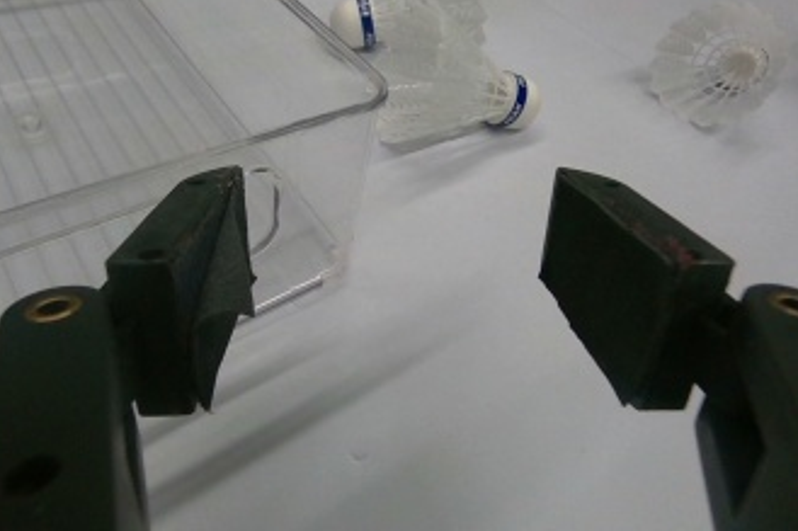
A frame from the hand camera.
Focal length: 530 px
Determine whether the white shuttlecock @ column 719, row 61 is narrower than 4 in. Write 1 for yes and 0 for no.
1
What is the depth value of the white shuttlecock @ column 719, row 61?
roughly 318 mm
